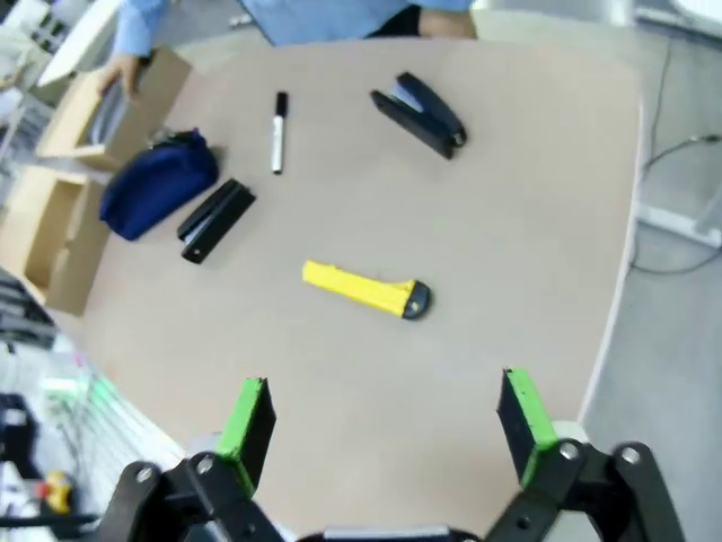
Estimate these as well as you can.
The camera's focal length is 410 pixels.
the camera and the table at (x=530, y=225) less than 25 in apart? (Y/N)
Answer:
Y
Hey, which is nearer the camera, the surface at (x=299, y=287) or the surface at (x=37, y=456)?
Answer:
surface at (x=299, y=287)
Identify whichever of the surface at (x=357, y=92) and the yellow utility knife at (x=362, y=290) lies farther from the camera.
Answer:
surface at (x=357, y=92)
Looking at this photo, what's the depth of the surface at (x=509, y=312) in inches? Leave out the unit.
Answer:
13.8
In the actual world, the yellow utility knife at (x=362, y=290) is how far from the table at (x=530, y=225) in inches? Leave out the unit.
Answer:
6.9
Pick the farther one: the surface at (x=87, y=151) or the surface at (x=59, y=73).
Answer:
surface at (x=59, y=73)
